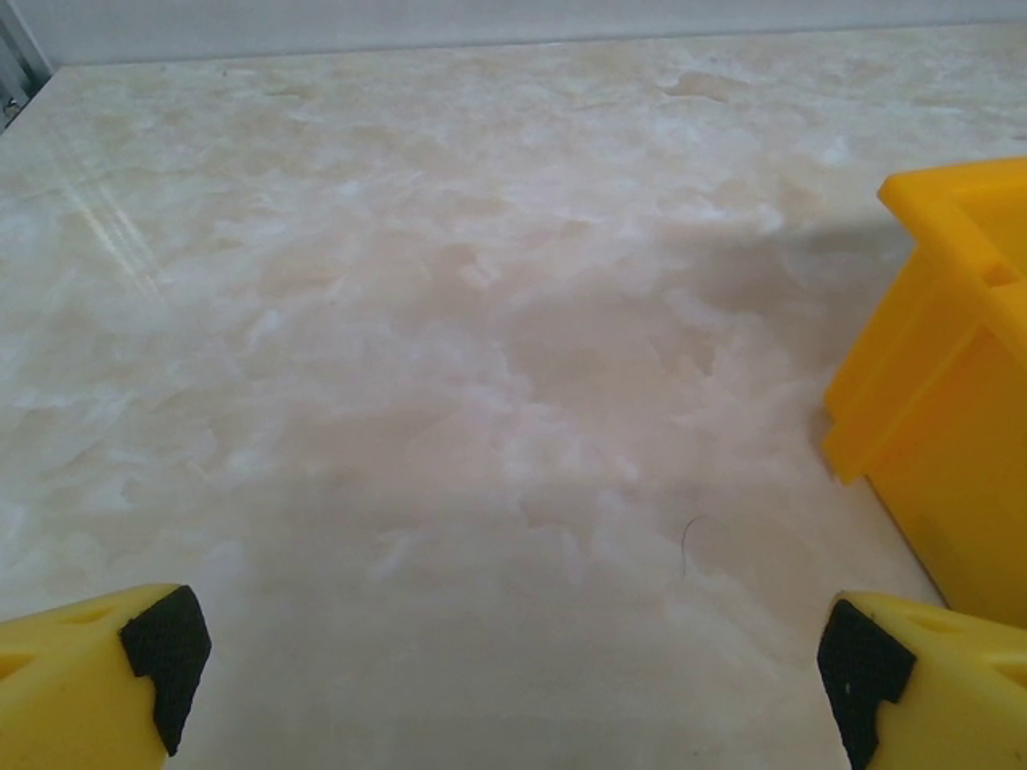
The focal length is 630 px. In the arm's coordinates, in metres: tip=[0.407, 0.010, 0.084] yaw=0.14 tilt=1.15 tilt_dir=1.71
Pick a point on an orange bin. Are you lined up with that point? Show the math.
Orange bin: at (925, 400)
Where the gripper would land, going straight down: (510, 726)
Error right in the picture ≈ 0.098 m
Error up in the picture ≈ 0.060 m
Picture right, in the arm's axes = (cos(yaw), sin(yaw)) = (cos(0.14), sin(0.14)) = (0.990, 0.140)
Picture up, in the arm's axes = (-sin(yaw), cos(yaw)) = (-0.140, 0.990)
Move = error right * picture right + error up * picture up = 0.098 * (0.990, 0.140) + 0.060 * (-0.140, 0.990) = (0.089, 0.073) m
Target = tip + move = (0.407, 0.010) + (0.089, 0.073) = (0.496, 0.083) m
Distance to move = sqrt(0.089^2 + 0.073^2) = 0.115 m
Lined up (within 0.02 m)? 0.115 >= 0.02, so no
